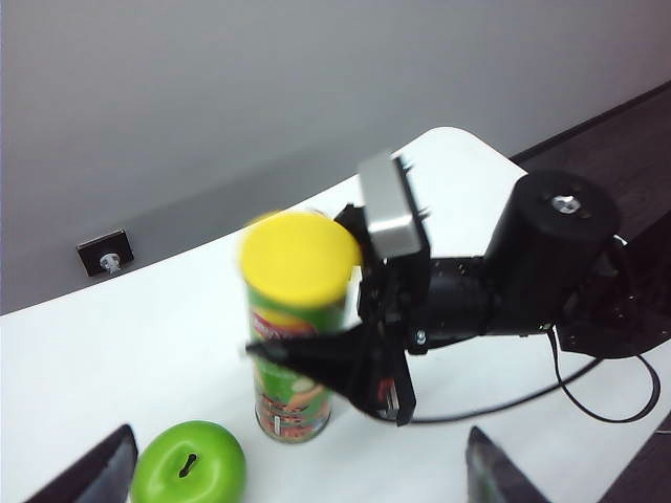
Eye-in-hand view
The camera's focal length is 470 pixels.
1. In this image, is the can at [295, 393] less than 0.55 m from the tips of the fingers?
Yes
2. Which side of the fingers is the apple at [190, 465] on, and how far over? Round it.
Left by 0.10 m
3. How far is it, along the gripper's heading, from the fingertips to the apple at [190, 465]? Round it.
0.16 m
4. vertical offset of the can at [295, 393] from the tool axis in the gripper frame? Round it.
Down by 0.17 m
